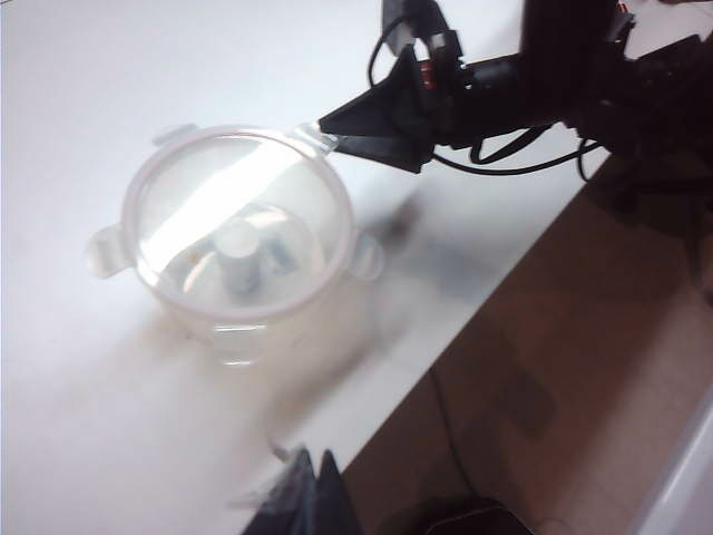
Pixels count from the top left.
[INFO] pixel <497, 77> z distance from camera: 33.2 cm
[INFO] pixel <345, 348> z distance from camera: 41.5 cm
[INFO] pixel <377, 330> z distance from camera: 42.7 cm
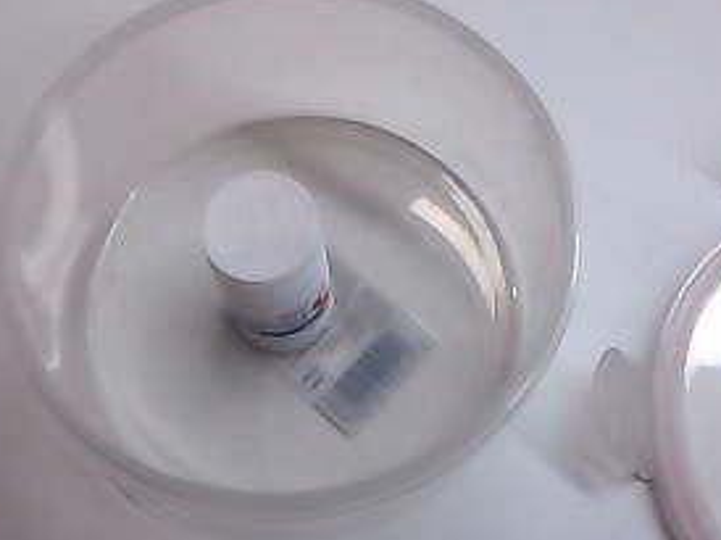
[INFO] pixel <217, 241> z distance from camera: 31.5 cm
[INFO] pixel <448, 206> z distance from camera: 38.9 cm
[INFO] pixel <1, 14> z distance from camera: 42.7 cm
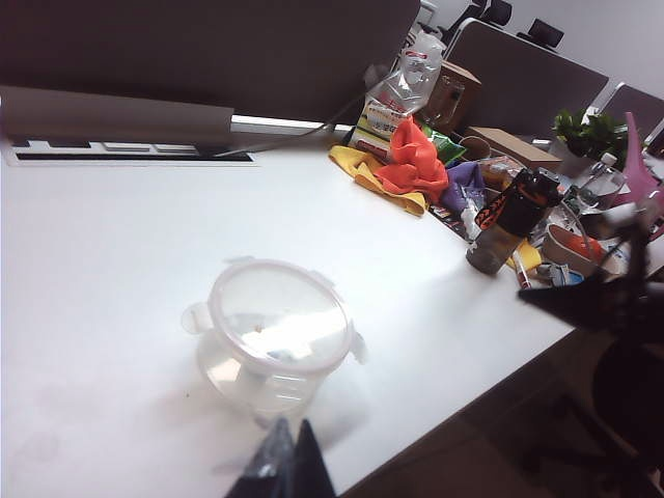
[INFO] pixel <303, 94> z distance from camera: 102.0 cm
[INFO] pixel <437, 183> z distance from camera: 104.9 cm
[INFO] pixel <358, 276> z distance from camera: 73.9 cm
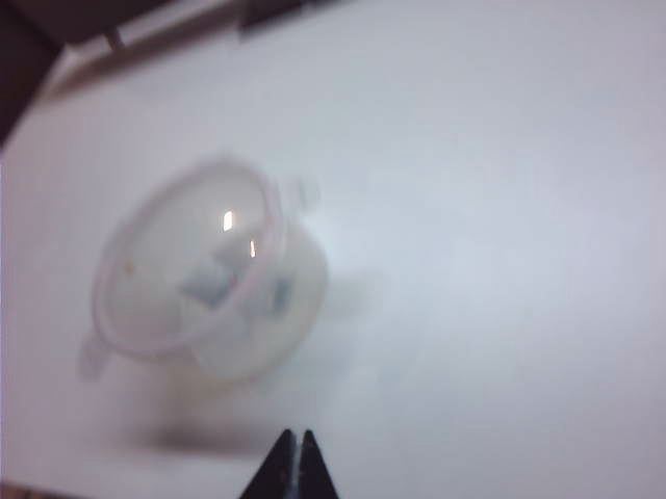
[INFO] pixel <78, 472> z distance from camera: 37.3 cm
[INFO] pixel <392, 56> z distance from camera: 45.6 cm
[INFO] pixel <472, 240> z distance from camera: 31.1 cm
